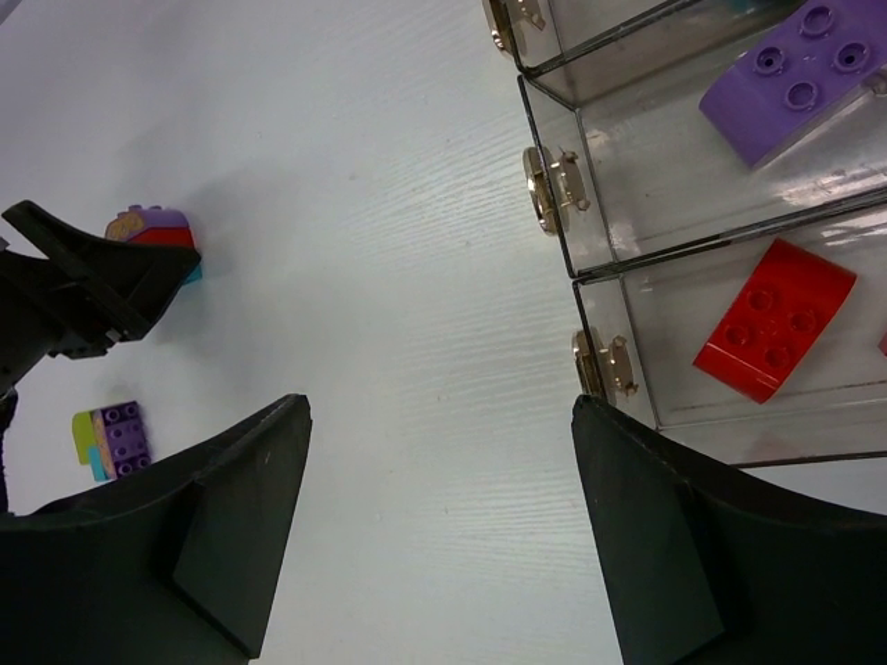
### What is the lateral distance, with direction, from the gripper tips to the purple lego near (818, 58)?
Options: 12.2 centimetres left | 12.2 centimetres right
12.2 centimetres right

### Need the left-right offset of the red plastic brick near (796, 291) wrt the fingertips.
Options: 13.4 centimetres right | 13.4 centimetres left
13.4 centimetres right

### What distance along the pointing axis separates the jaws from the red plastic brick near (796, 291)?
Options: 10.9 centimetres | 6.3 centimetres
6.3 centimetres

### I need the approach-axis distance from the fingertips to the purple lego near (818, 58).
Options: 5.9 centimetres | 10.0 centimetres
10.0 centimetres

